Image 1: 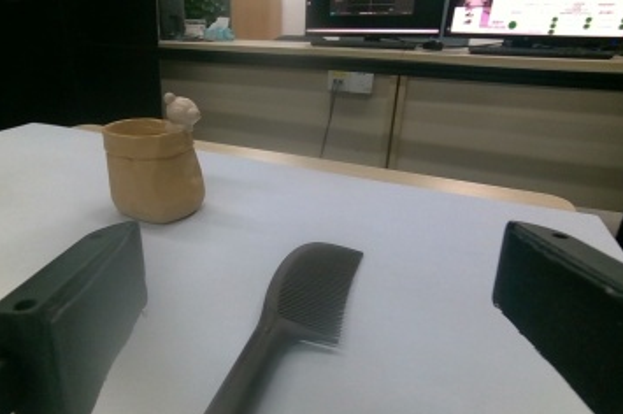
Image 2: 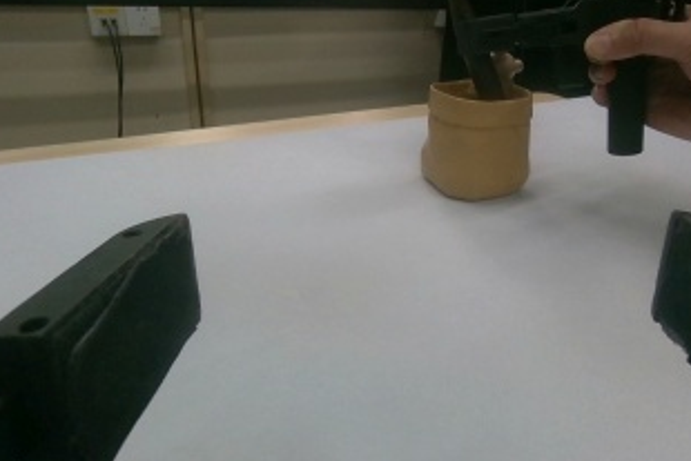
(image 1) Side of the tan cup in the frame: left.
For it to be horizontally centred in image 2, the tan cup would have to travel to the left.
